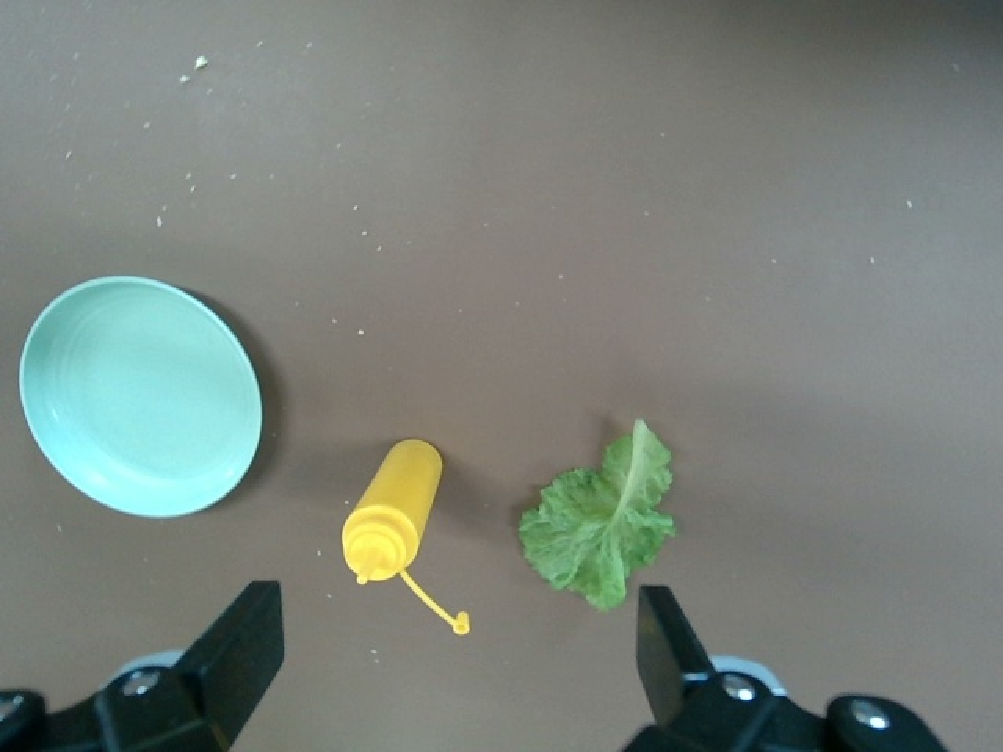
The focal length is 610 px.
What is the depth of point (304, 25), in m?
0.432
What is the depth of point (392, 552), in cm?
35.6
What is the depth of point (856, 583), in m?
0.502
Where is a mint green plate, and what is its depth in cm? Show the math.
Pixel: (141, 398)
Endpoints: (48, 305), (231, 487)
Size in the image = sqrt((231 - 48)^2 + (487 - 305)^2) = 258 px
Actual size: about 19.7 cm
Depth = focal length * actual size / size in the image = 610 * 19.7 / 258 = 46.6 cm
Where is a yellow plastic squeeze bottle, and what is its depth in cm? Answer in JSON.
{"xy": [381, 533], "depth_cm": 35.6}
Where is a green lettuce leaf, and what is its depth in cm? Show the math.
Pixel: (597, 528)
Endpoints: (552, 585), (661, 444)
Size in the image = sqrt((661 - 552)^2 + (585 - 444)^2) = 178 px
Actual size: about 15.2 cm
Depth = focal length * actual size / size in the image = 610 * 15.2 / 178 = 52.1 cm
